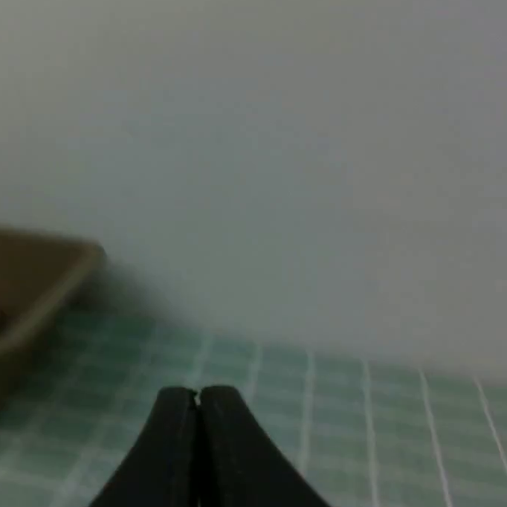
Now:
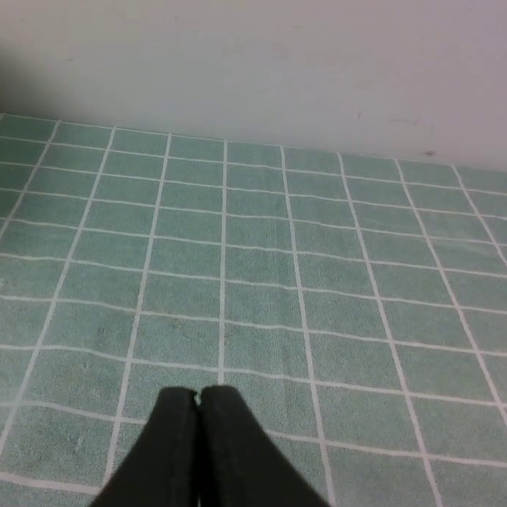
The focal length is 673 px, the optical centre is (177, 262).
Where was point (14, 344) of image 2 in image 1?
out of view
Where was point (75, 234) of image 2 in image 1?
hidden
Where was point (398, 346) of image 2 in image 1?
out of view
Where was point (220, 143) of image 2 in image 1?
[306, 354]
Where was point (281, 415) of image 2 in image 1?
out of view
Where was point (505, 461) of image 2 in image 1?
out of view
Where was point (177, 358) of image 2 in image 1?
out of view
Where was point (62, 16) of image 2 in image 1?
[169, 237]
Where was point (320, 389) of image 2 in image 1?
out of view
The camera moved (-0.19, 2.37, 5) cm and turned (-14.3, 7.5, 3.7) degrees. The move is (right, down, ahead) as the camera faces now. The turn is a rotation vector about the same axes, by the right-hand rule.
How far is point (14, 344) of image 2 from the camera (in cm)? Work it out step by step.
Match in image 1: out of view, so can't triangulate
Depth by eye ~ 34.8 cm
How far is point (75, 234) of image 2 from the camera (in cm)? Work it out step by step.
Match in image 1: hidden, so can't triangulate
Depth by eye ~ 43.5 cm
